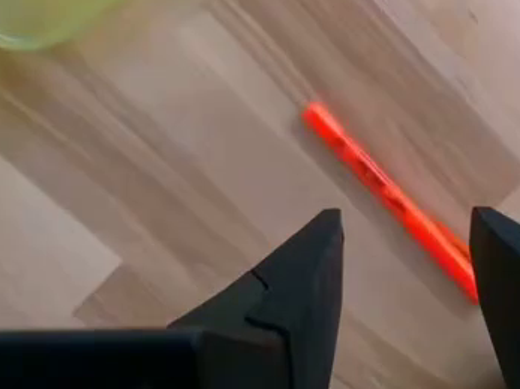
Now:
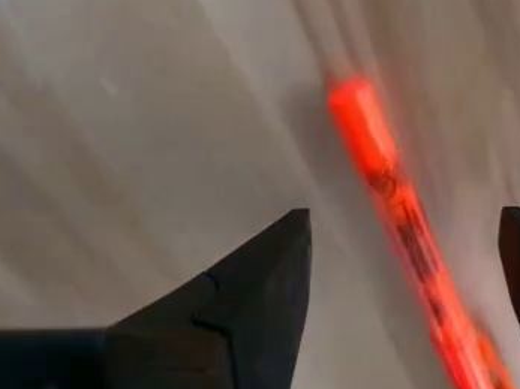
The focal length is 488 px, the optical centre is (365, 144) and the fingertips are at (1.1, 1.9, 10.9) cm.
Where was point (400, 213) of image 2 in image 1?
[354, 157]
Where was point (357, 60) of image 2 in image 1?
[309, 98]
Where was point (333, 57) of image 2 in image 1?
[300, 100]
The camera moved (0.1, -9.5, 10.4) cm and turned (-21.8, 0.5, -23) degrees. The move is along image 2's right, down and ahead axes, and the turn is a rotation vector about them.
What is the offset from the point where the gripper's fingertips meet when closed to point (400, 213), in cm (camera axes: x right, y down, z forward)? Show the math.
In image 1: (354, 157)
Lens distortion: small
Corrected for the turn = (354, 157) rotated by (21.8, -0.5, 23) degrees = (383, -38)
Shift in y = -38 - 213 = -251 px
Pixels from centre = -38 - 144 = -182 px
Depth = (focal length * move down - pixels from centre * move ahead) / shift = (488 * (-9.5) - (-182) * 10.4) / (-251) = (-4636 - (-1892.8)) / (-251) = -2743.2 / (-251) = 10.9 cm
Right of the camera = (x - centre x) * depth / focal length = (400 - 365) * 10.9 / 488 = 0.8 cm
Down from the camera = (y - centre y) * depth / focal length = (213 - 144) * 10.9 / 488 = 1.5 cm
Offset = (right, down, depth) - fingertips = (0.8, 1.5, 10.9) - (1.1, 1.9, 10.9) = (-0.3, -0.4, 0.0) cm
Would closing now pinch that exact spot? yes
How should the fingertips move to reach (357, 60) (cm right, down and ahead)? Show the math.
In image 1: (309, 98)
Lens distortion: small
Corrected for the turn = (309, 98) rotated by (21.8, -0.5, 23) degrees = (363, -124)
Shift in y = -124 - 60 = -184 px
Pixels from centre = -124 - 144 = -268 px
Depth = (focal length * move down - pixels from centre * move ahead) / shift = (488 * (-9.5) - (-268) * 10.4) / (-184) = (-4636 - (-2787.2)) / (-184) = -1848.8 / (-184) = 10.0 cm
Right of the camera = (x - centre x) * depth / focal length = (357 - 365) * 10.0 / 488 = -0.2 cm
Down from the camera = (y - centre y) * depth / focal length = (60 - 144) * 10.0 / 488 = -1.7 cm
Offset = (right, down, depth) - fingertips = (-0.2, -1.7, 10.0) - (1.1, 1.9, 10.9) = (-1.3, -3.6, -0.9) cm
Would closing now pinch that exact spot? no
